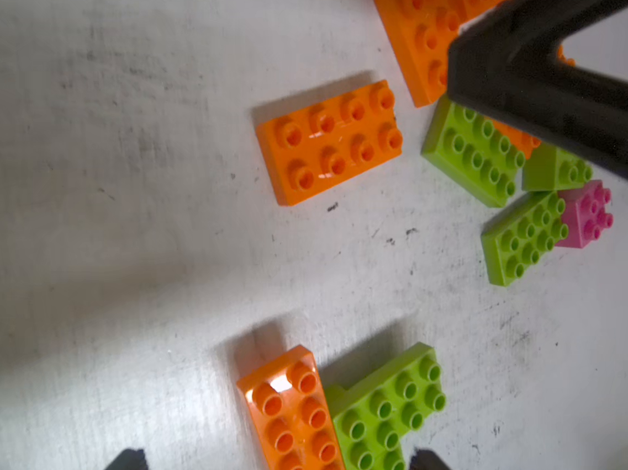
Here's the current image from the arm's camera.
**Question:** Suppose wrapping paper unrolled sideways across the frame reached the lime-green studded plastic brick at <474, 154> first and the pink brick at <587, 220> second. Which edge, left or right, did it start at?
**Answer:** Left

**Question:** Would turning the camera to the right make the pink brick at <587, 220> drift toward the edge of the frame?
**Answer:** No

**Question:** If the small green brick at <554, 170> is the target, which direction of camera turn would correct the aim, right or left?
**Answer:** Right

